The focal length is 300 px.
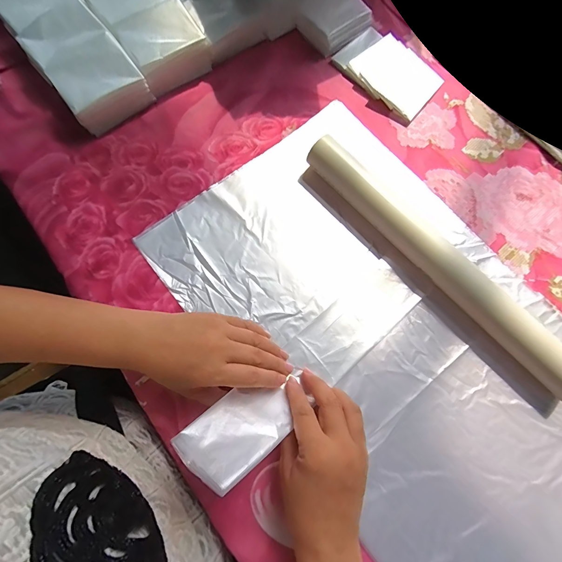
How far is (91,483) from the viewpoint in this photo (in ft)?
0.69

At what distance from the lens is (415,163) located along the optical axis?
0.37 m

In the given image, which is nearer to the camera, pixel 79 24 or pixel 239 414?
pixel 239 414

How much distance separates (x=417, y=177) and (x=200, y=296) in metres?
0.29

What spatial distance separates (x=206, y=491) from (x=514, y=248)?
41.3cm

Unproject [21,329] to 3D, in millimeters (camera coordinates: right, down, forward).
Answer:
(-198, 37, 232)

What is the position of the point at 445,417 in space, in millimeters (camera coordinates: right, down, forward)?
(161, 133, 297)

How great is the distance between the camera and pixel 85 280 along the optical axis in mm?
322

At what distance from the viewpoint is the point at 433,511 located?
10.86 inches

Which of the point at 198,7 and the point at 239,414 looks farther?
the point at 198,7

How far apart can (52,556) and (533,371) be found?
404 millimetres

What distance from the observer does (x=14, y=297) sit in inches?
9.43

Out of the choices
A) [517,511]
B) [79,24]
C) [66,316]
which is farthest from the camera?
[79,24]

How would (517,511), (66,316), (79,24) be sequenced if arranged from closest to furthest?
(66,316) < (517,511) < (79,24)

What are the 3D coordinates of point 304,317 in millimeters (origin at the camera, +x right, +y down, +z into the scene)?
(25, 38, 317)

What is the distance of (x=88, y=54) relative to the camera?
1.075ft

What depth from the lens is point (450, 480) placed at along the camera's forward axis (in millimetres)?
283

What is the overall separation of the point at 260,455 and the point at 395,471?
0.14m

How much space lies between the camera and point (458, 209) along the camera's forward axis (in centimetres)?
35.7

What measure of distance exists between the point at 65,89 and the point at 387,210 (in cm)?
37.3

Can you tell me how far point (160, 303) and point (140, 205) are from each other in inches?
4.58

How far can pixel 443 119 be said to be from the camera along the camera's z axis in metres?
0.39

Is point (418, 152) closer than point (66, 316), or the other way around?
point (66, 316)
